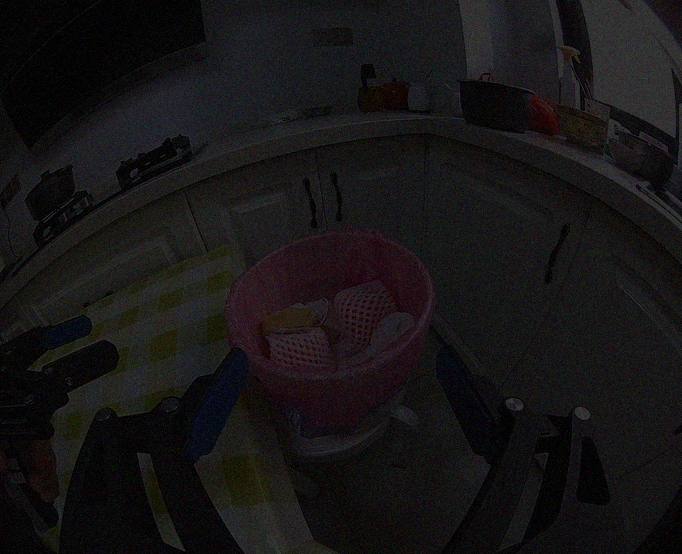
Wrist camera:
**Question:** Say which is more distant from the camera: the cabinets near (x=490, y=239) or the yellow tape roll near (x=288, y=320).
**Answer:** The cabinets.

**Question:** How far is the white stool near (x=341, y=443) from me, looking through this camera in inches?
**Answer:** 13.4 in.

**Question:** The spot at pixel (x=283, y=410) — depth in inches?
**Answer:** 10.2 in.

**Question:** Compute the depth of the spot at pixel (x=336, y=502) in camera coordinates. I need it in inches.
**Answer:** 22.3 in.

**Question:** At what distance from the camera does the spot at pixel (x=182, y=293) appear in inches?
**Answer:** 16.9 in.

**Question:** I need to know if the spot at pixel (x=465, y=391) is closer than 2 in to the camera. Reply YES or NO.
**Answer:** NO.

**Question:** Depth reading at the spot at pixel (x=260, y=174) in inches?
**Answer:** 19.8 in.

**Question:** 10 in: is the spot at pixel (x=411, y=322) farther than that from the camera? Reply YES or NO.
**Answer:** YES.

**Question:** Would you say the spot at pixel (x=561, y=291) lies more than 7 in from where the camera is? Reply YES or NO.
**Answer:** YES.

